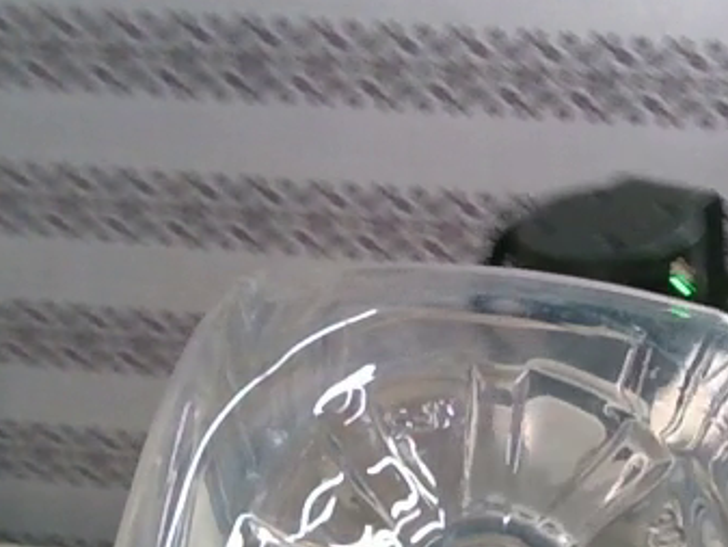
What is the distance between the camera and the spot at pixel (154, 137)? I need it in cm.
79.2 centimeters.
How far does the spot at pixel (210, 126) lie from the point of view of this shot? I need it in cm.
77.9 centimeters.
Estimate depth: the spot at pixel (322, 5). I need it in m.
0.732 meters.
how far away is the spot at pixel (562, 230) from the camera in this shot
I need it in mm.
253 millimeters.
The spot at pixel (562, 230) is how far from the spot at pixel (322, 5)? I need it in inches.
20.8 inches.
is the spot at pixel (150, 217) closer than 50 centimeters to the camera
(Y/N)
N.
